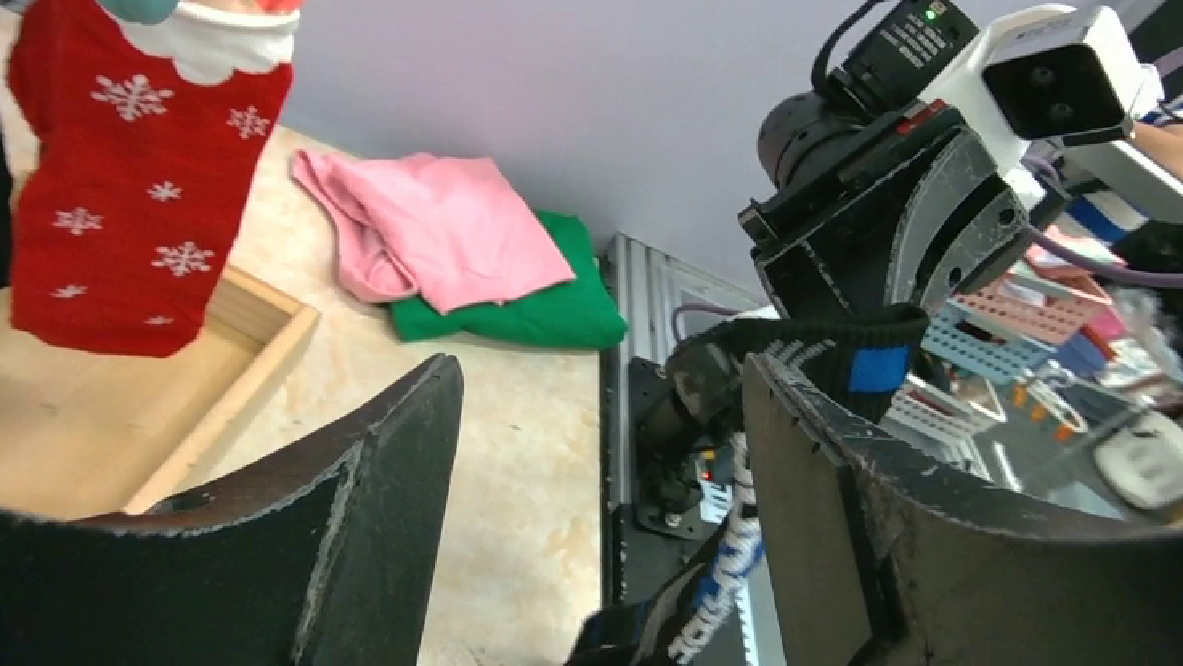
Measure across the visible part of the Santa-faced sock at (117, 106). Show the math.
Real size ~ 11.1 cm
Edges: (11, 85), (266, 136)
Apparent size = sqrt((266 - 11)**2 + (136 - 85)**2) = 260 px
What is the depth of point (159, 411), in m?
0.464
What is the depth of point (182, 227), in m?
0.311
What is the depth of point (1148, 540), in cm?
4.1
